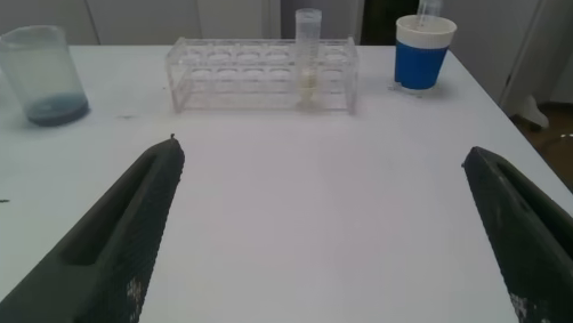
delta depth the spot at pixel 3,85 vs the spot at pixel 281,171, in centimetres? 17.7
Please tell me the depth of the spot at pixel 559,267 as seen from the camera. Answer in centimetres. 7.4
the depth at the spot at pixel 29,266, in centimetres? 30.0
From the spot at pixel 349,249, how far is the spot at pixel 281,171, in centimetres? 11.9
